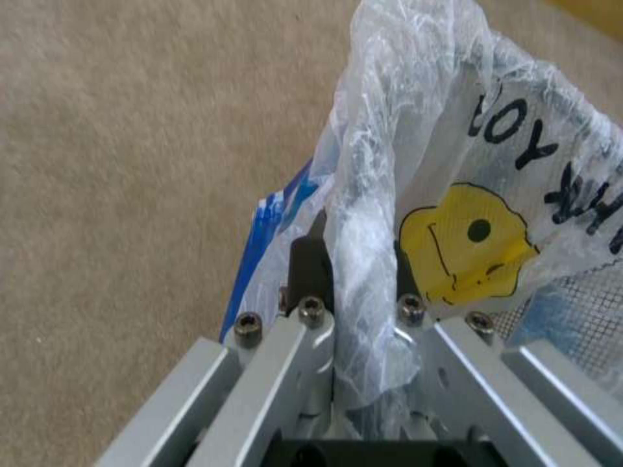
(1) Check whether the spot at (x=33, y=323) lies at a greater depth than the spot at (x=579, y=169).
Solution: Yep
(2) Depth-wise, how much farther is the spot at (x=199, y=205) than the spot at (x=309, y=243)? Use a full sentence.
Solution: Subtracting the depth of the spot at (x=309, y=243) from that of the spot at (x=199, y=205) gives 0.275 m.
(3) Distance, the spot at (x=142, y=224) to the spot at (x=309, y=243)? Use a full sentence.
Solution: The distance of the spot at (x=142, y=224) from the spot at (x=309, y=243) is about 0.314 m.
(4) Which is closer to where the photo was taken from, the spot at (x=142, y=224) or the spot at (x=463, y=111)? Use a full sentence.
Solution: Of the spot at (x=142, y=224) and the spot at (x=463, y=111), the one in front from the camera's view is the spot at (x=463, y=111).
